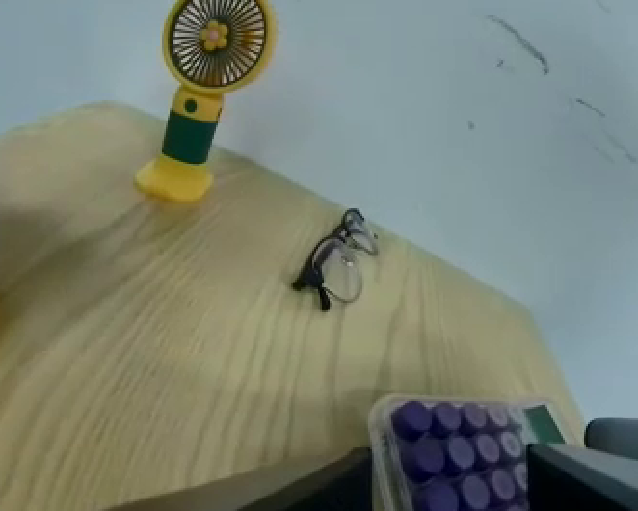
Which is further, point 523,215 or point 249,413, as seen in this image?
point 523,215

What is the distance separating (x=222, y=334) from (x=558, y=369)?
1.085ft

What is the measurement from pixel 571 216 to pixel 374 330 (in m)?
0.28

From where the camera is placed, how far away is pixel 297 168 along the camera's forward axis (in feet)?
1.03

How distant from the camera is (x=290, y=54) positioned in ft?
0.87

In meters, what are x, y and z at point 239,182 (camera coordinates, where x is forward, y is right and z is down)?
(0.276, -0.071, -0.064)

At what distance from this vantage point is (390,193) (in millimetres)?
304

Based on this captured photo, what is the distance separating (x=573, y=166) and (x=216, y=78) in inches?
13.38

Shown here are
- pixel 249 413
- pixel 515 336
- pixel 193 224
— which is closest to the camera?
pixel 249 413

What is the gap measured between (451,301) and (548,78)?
24.9 cm

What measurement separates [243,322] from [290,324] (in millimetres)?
25

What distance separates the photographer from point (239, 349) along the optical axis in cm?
14.6

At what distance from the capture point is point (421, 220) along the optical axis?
0.31m

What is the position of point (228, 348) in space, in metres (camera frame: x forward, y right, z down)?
(0.145, -0.045, 0.043)

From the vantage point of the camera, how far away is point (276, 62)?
10.66 inches

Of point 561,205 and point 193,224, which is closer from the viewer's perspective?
point 193,224

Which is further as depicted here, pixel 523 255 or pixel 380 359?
pixel 523 255

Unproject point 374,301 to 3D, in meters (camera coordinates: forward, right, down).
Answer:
(0.214, 0.040, 0.034)

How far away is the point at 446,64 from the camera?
9.19 inches

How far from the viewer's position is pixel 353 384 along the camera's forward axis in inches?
5.88

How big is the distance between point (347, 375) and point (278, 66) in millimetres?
276

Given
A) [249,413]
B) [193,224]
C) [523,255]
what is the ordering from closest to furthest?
[249,413] < [193,224] < [523,255]

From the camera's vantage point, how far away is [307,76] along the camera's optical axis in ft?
0.89
